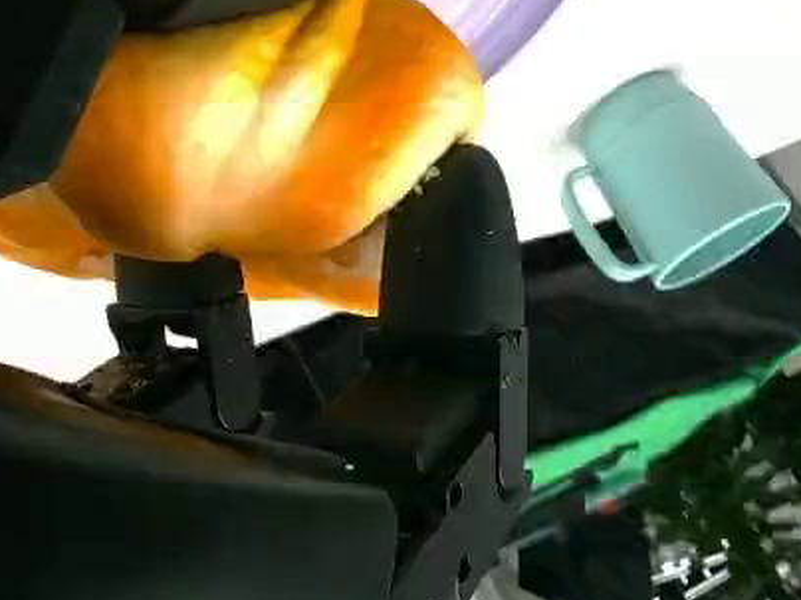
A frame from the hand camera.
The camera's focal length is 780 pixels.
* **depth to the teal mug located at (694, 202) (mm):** 371
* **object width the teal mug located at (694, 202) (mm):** 90
